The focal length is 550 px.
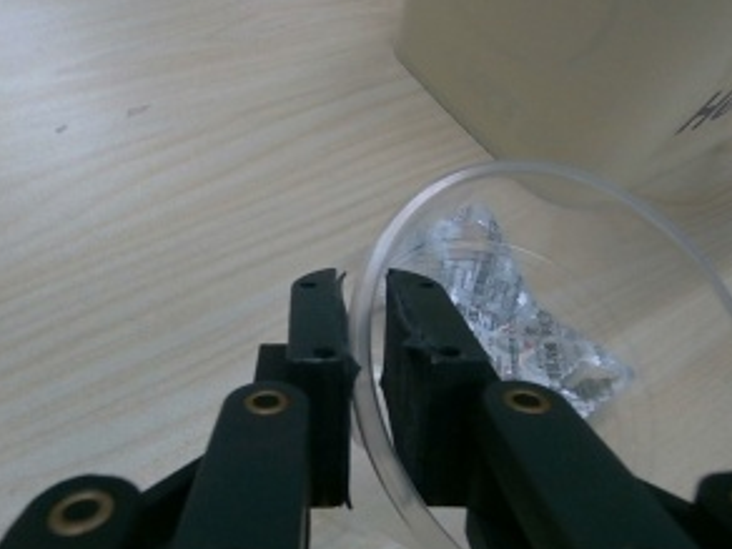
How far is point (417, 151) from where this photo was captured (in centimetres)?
25.0

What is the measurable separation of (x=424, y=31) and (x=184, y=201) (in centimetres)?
14.2

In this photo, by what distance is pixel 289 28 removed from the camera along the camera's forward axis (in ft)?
0.935

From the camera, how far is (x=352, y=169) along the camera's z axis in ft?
0.772

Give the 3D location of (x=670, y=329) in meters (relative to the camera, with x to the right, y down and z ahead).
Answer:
(0.118, 0.022, 0.221)

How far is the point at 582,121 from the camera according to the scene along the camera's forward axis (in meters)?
0.216

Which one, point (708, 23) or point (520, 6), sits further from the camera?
point (520, 6)

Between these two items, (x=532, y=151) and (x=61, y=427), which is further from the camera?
(x=532, y=151)

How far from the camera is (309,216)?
0.215m

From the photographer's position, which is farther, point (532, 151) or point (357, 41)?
point (357, 41)

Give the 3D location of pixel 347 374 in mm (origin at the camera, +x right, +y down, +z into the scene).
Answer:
(-3, 15, 81)

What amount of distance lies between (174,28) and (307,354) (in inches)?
9.74

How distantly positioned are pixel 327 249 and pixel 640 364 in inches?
4.88

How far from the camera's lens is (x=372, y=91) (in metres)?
0.268

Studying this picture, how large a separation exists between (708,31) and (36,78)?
0.256 m

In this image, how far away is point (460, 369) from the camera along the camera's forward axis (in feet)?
0.263

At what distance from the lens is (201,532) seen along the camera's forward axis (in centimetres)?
5.0

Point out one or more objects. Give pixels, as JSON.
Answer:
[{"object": "clear cup", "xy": [565, 357]}]
